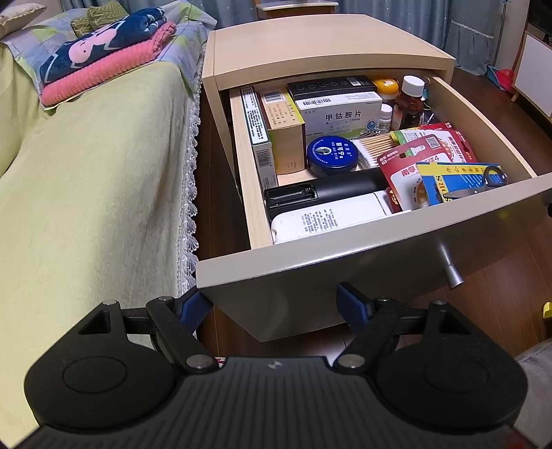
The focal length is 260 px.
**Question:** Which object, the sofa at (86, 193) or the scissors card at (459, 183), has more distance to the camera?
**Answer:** The farther one is the sofa.

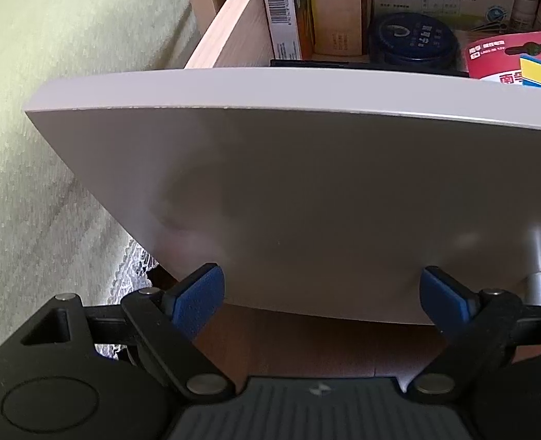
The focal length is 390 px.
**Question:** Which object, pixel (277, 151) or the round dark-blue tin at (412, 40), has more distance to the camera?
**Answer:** The farther one is the round dark-blue tin at (412, 40).

